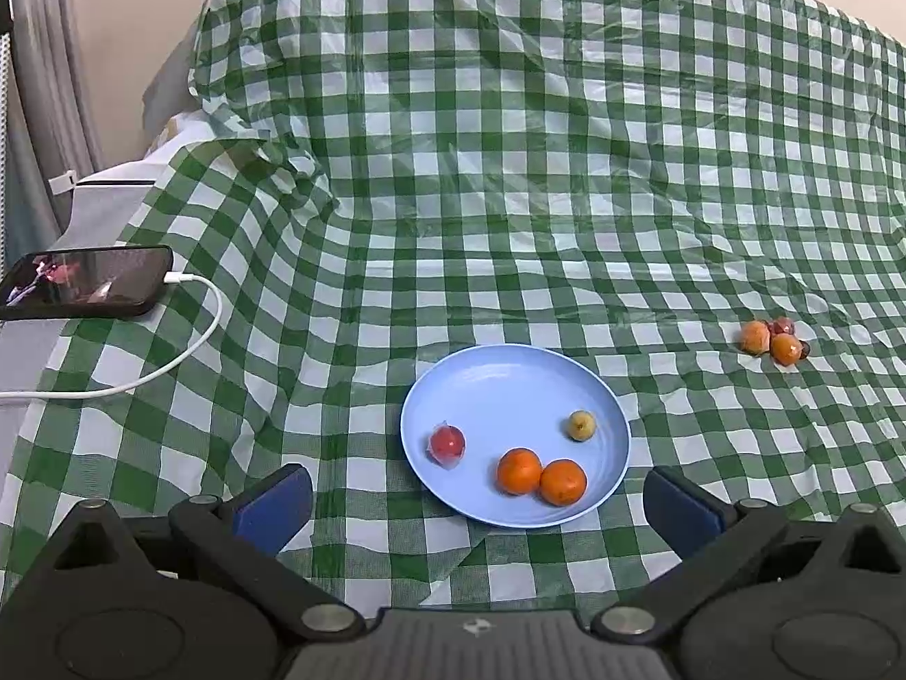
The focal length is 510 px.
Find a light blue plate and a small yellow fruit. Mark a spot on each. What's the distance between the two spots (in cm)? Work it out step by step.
Light blue plate: at (509, 397), depth ≈ 48.1 cm
Small yellow fruit: at (582, 425), depth ≈ 44.5 cm
Offset in the image plane ≈ 6.7 cm
Depth offset = 48.1 − 44.5 = 3.6 cm
Straight-line distance = √(offset in the image plane² + depth offset²) = √(6.7² + 3.6²) = 7.6 cm
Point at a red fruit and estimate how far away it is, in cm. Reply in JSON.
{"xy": [448, 443], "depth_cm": 41.3}
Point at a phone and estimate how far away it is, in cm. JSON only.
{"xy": [109, 282], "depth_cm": 30.4}
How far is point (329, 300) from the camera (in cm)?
55.5
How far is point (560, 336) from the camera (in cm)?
55.9
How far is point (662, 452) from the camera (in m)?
0.45
